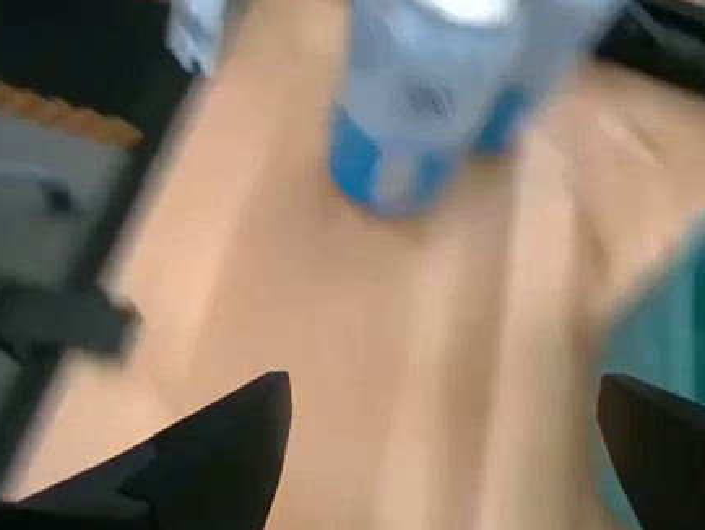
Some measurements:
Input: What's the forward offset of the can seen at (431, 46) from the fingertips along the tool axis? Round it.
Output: around 10 cm
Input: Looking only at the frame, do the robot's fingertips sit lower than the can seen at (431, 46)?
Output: yes
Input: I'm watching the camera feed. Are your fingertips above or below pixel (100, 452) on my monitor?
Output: above
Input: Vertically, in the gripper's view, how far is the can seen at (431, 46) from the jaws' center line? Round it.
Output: up 7 cm
